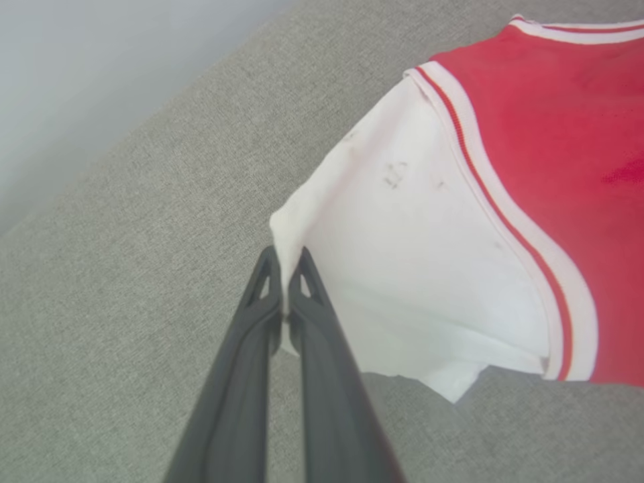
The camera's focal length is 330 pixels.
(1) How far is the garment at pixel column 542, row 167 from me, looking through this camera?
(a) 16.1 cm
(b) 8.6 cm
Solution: a
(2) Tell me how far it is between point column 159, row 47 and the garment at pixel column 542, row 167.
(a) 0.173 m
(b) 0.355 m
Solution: b
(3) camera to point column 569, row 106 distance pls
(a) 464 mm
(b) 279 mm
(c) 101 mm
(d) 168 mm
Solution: d
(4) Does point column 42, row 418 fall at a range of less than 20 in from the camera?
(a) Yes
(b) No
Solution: a
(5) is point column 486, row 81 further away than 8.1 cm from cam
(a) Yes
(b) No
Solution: a
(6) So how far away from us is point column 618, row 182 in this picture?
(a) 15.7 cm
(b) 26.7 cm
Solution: a
